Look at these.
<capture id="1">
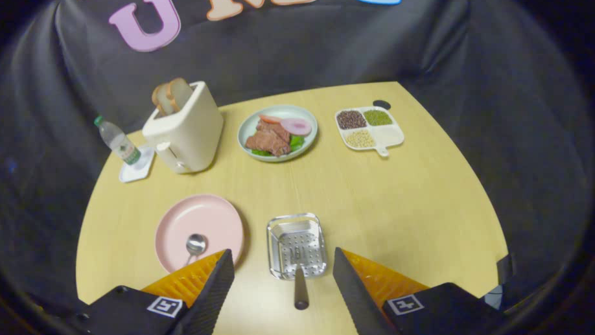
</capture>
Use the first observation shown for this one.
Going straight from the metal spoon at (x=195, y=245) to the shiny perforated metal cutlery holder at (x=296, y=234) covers 8 inches.
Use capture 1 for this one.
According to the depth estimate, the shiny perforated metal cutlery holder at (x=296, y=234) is 13 inches from the camera.
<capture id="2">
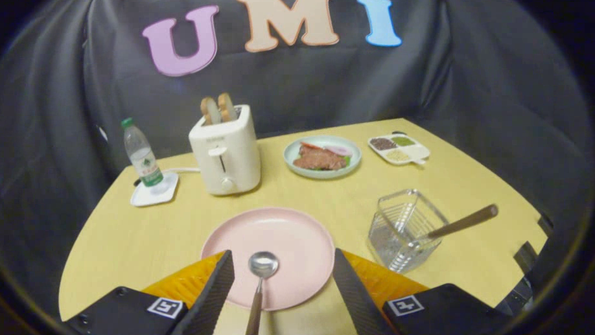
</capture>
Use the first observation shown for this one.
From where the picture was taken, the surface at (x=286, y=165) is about 19 inches away.
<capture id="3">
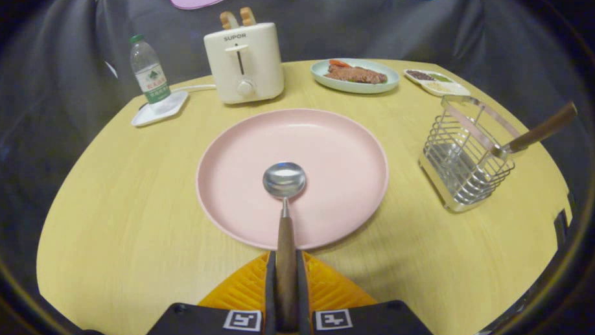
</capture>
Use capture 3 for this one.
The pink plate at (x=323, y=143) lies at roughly 11 inches from the camera.
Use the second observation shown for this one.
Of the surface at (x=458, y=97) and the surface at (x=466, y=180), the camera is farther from the surface at (x=458, y=97).
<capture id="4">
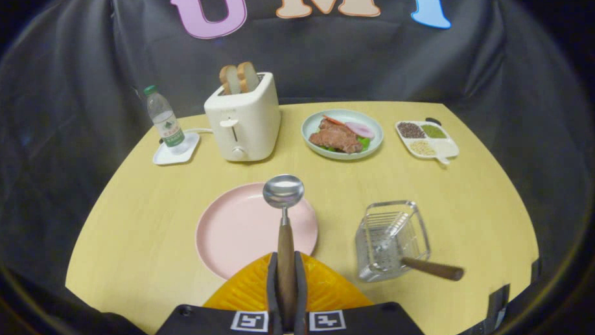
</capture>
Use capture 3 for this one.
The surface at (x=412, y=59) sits 25 inches from the camera.
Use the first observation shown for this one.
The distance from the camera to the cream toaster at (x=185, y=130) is 16 inches.
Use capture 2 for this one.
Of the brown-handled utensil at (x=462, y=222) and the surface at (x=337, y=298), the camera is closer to the brown-handled utensil at (x=462, y=222).
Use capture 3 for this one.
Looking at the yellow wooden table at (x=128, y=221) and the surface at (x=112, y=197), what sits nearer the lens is the yellow wooden table at (x=128, y=221).
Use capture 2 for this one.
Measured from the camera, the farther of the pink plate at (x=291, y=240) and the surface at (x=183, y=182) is the surface at (x=183, y=182).
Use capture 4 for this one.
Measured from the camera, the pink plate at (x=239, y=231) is 13 inches away.
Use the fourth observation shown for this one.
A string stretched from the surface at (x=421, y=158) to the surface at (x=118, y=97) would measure 46 inches.
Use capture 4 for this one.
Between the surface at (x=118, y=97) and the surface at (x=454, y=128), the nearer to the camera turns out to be the surface at (x=454, y=128).
